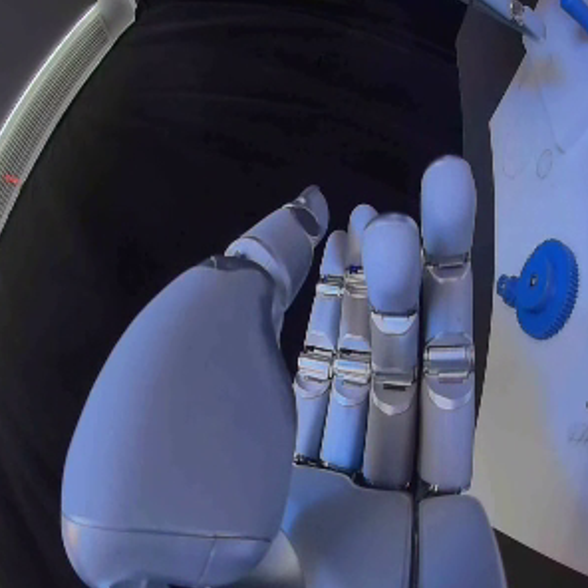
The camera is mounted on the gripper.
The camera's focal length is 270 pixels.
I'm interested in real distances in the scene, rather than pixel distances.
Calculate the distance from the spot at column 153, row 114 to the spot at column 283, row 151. Approx. 495 millimetres
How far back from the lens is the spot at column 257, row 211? Approx. 612 millimetres
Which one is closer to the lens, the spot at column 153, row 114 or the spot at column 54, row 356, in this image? The spot at column 54, row 356
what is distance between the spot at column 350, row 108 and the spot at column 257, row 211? Approx. 335 millimetres
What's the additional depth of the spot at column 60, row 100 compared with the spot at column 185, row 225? Approx. 288 millimetres
